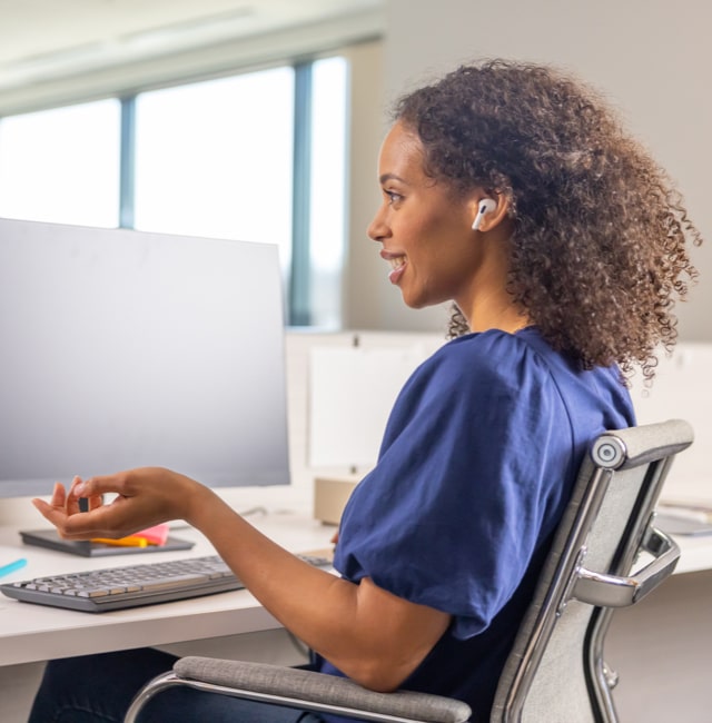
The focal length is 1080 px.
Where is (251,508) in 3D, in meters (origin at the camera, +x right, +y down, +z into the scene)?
(-0.18, 0.26, 1.89)

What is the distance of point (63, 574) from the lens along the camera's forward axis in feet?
4.01

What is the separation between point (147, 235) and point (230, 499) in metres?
0.58

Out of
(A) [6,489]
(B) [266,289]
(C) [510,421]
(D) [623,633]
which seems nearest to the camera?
(C) [510,421]

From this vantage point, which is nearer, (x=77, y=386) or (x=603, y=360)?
(x=603, y=360)

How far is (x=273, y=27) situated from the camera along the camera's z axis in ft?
22.8

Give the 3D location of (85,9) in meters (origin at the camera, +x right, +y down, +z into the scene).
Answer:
(-1.72, -2.24, 6.87)

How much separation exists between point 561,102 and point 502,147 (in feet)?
0.29

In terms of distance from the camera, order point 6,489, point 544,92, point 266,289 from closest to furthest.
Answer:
point 544,92 < point 6,489 < point 266,289

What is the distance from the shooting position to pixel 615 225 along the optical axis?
992 millimetres

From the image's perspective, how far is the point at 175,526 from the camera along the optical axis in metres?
1.74

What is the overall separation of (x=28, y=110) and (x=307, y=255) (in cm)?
312

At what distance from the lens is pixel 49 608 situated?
3.56 feet

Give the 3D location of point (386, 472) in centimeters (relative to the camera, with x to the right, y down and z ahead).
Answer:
(3, 9, 89)

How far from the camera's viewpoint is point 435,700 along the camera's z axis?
2.84ft

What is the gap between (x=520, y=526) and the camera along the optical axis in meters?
0.86

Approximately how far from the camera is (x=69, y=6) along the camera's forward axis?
22.3 feet

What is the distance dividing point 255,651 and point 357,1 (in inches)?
208

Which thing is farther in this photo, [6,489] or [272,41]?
[272,41]

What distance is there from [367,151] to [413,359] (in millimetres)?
4612

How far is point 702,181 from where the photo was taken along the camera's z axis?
315 cm

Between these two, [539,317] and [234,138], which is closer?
[539,317]

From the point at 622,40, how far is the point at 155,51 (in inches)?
186
